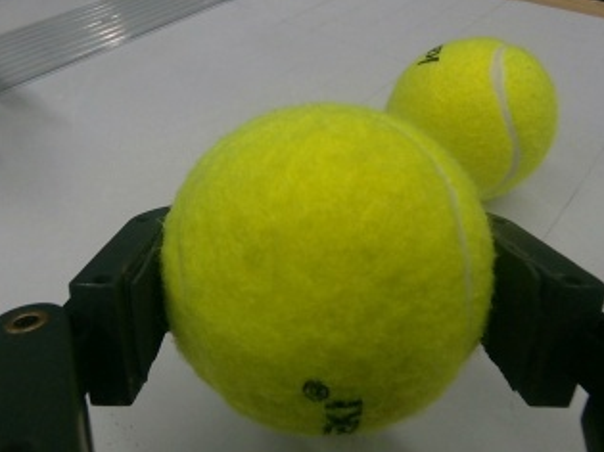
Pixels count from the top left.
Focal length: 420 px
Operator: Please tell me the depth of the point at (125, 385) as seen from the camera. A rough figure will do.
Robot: approximately 0.07 m
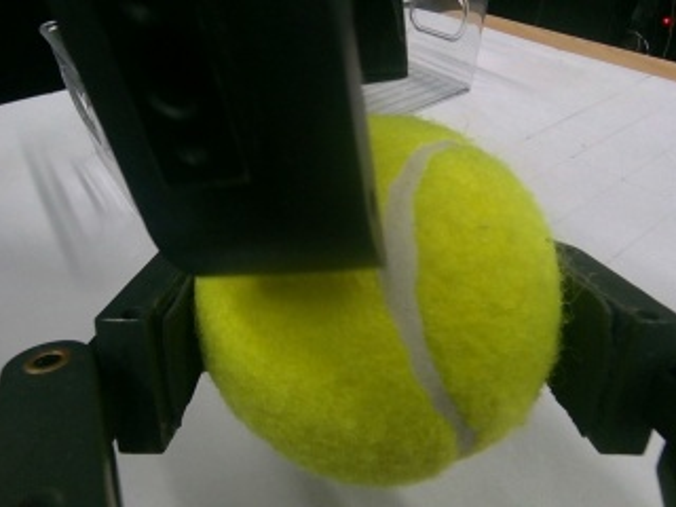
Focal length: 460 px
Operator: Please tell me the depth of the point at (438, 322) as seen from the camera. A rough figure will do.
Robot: approximately 0.06 m
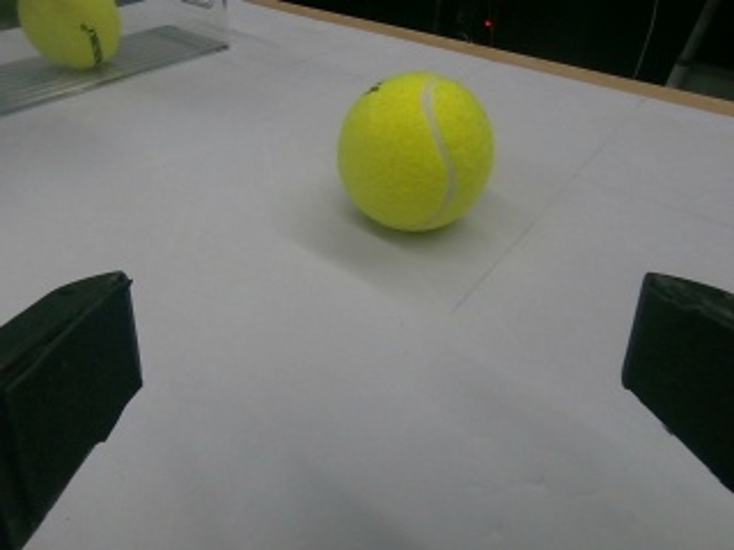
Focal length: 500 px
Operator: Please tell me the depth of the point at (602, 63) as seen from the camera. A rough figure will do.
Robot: approximately 1.46 m
